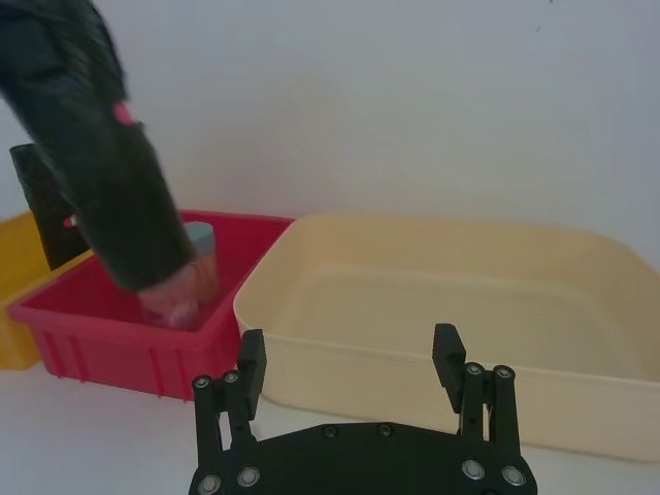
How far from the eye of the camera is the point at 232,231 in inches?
19.53

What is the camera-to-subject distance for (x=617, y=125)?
41.3 cm

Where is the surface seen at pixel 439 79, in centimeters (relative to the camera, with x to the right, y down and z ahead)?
(11.6, -18.1, 43.4)

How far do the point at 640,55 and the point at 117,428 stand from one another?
1.835ft

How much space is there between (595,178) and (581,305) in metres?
0.140

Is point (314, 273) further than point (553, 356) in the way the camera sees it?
Yes

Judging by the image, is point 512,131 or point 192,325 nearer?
point 192,325

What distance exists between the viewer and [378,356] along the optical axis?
25.7 cm

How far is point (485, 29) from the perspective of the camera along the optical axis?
0.401m

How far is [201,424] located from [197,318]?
10.26 inches

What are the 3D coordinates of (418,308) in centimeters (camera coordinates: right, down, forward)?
(9.2, 6.5, 43.2)

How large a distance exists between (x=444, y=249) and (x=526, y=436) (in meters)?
0.230

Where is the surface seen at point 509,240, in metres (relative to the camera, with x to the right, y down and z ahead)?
(0.199, -0.007, 0.452)

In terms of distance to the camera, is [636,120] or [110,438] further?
[636,120]

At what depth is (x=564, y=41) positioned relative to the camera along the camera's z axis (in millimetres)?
391

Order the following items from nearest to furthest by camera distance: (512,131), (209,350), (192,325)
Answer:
(209,350), (192,325), (512,131)

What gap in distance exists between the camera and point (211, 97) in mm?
497

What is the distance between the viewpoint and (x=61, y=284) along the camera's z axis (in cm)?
35.6

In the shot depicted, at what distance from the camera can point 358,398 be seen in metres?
0.287

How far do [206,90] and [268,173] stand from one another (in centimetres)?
12.5

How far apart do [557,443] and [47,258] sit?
20.56 inches

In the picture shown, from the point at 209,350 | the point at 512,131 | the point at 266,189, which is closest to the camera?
the point at 209,350

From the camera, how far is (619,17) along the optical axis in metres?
0.371
